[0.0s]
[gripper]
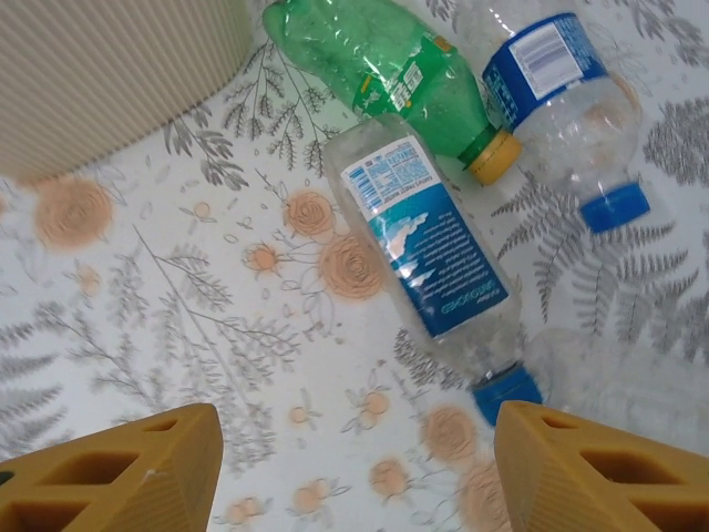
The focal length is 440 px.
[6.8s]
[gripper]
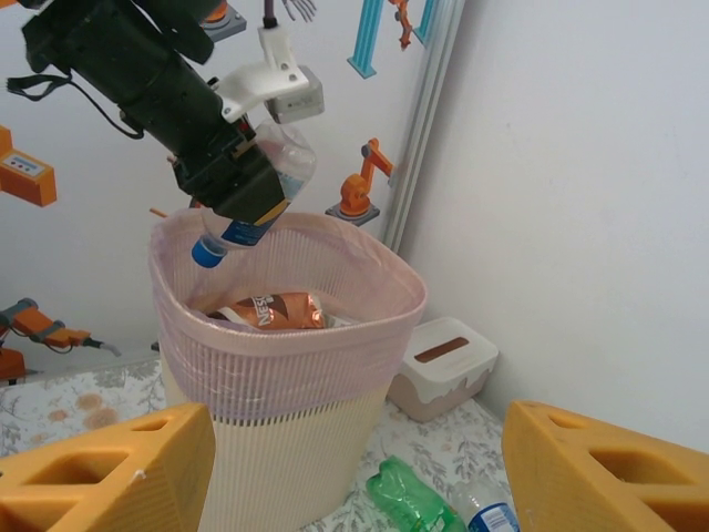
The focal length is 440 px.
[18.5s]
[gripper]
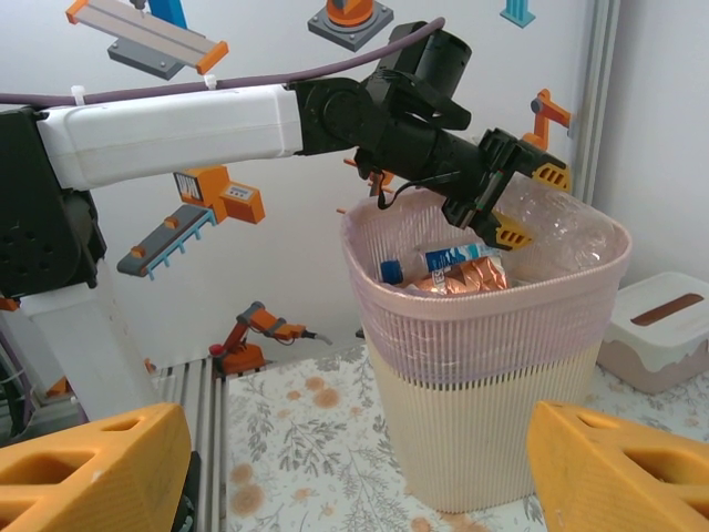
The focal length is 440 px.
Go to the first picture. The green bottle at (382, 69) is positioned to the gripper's right.
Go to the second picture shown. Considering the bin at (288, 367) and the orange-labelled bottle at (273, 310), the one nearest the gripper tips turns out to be the bin.
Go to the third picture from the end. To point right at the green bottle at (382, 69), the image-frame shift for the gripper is up.
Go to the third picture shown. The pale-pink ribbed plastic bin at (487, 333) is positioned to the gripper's right.
